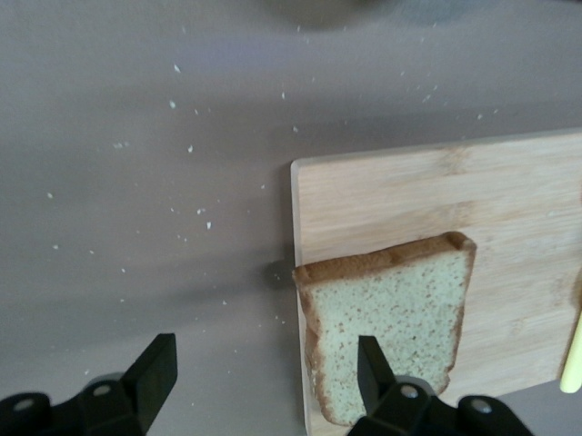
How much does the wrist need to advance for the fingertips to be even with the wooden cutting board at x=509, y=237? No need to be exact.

8 centimetres in the pointing direction.

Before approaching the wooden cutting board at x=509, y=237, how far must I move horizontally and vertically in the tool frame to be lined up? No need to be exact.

In the end effector's frame, pointing the fingers straight at the wooden cutting board at x=509, y=237 calls for a shift of 16 centimetres right and 4 centimetres up.

